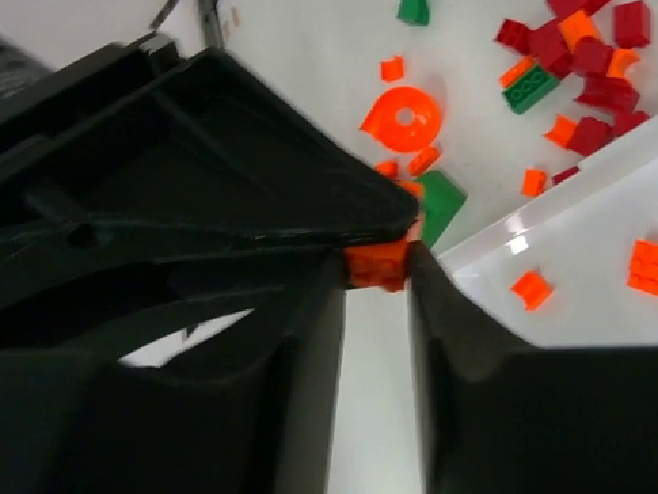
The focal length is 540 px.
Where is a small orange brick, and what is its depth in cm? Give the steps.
Position in the image: (651, 262)
Edge pixels: (644, 290), (656, 244)
Size in pixels = √((656 − 644)² + (290 − 244)²) = 48 px
True size ≈ 2.3 cm
Depth = focal length × true size ÷ size in pixels = 540 × 2.3 ÷ 48 = 25.9 cm
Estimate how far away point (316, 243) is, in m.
0.139
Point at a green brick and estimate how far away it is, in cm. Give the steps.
Position in the image: (536, 84)
Edge pixels: (510, 105), (548, 74)
Size in pixels = √((548 − 510)² + (105 − 74)²) = 49 px
True size ≈ 2.9 cm
Depth = focal length × true size ÷ size in pixels = 540 × 2.9 ÷ 49 = 32.0 cm
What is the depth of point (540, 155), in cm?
32.1
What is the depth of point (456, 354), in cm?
7.2
